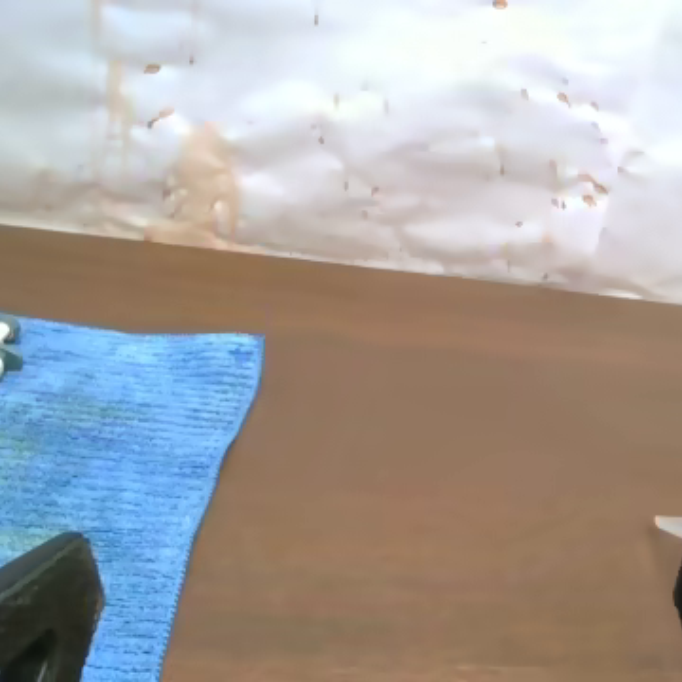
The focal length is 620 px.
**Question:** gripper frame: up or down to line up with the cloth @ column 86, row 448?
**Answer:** down

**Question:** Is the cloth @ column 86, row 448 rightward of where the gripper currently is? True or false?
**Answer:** false

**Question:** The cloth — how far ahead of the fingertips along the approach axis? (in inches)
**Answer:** 7.7

